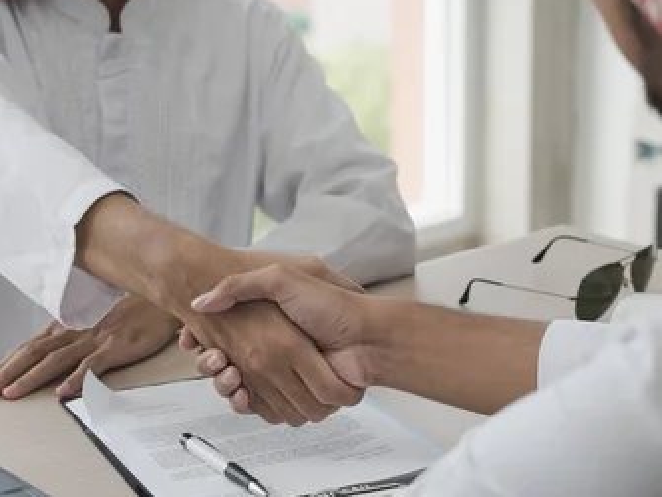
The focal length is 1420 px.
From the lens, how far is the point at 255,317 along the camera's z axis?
1.53 meters

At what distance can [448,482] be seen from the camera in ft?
2.68

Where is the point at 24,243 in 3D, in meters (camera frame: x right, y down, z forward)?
(-0.36, -0.01, 1.68)

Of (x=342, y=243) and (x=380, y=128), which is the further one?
(x=380, y=128)

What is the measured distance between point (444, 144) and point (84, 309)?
214 cm

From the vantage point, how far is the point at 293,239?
199cm

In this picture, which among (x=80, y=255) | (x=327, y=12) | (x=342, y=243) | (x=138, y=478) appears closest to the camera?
(x=138, y=478)

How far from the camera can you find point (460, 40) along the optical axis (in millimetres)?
3617

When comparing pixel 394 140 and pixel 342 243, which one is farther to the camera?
pixel 394 140

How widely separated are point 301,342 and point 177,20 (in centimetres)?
92

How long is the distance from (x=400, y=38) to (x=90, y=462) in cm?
238

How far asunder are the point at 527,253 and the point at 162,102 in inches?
24.0

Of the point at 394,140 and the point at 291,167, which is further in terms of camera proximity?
the point at 394,140

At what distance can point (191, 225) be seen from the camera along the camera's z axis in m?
2.25

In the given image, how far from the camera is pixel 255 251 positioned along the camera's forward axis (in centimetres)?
182

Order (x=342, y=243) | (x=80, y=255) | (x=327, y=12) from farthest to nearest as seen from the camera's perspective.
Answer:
(x=327, y=12), (x=342, y=243), (x=80, y=255)

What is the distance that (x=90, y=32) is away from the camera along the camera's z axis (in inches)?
85.7

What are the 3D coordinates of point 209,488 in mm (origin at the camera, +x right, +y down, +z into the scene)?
(-111, 220, 1303)

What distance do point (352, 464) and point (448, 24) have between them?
2.42m

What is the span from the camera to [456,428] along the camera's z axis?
148cm

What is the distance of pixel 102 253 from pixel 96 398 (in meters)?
0.19

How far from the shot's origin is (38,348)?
5.28 ft

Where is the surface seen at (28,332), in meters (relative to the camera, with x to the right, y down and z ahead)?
(-0.45, 0.13, 2.12)
